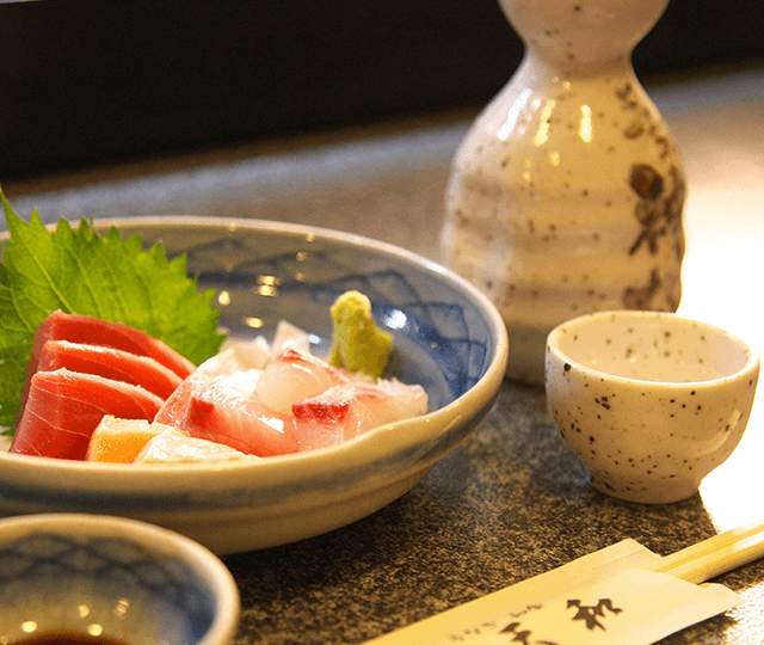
[INFO] the speckled ceramic cup located at [648, 399] width estimate: 5.2 cm
[INFO] the speckled ceramic cup located at [648, 399] distance from the red tuna sashimi slice located at [102, 338]: 14.6 cm
[INFO] the white fish sashimi slice located at [355, 411] distance from viewpoint: 32.5 cm
